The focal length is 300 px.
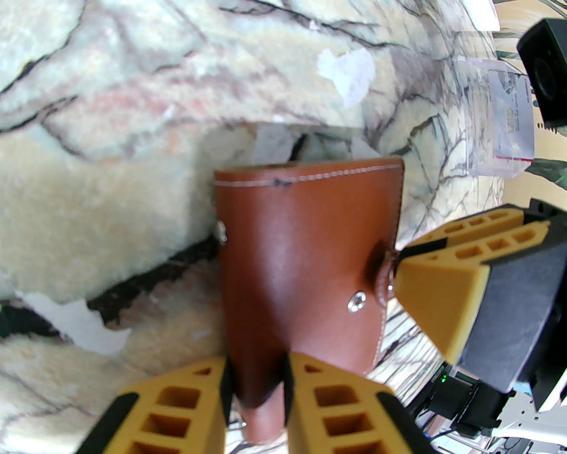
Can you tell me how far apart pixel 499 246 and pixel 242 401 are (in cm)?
10.2

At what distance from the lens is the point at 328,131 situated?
9.7 centimetres

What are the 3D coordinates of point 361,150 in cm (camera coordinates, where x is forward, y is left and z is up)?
(10.9, -4.1, 2.6)

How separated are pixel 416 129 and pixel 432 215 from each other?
6.1cm

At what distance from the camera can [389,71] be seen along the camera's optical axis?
113 mm

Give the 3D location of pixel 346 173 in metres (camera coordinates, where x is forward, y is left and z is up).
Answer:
(0.081, -0.025, 0.013)

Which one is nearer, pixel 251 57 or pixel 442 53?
pixel 251 57

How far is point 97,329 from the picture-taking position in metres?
0.07

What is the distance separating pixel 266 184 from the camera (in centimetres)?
6.6

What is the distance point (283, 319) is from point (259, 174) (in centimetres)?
4.2

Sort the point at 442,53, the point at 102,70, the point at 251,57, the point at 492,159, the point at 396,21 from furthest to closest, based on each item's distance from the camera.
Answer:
the point at 492,159 > the point at 442,53 > the point at 396,21 > the point at 251,57 > the point at 102,70

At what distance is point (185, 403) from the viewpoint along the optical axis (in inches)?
2.75

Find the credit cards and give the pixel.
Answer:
(509,115)

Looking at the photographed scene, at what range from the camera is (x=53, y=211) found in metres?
0.05

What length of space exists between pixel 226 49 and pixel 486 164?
0.894 ft

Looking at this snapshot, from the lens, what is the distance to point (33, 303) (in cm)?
5.3

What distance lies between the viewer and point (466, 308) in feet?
0.22

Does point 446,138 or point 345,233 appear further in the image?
point 446,138
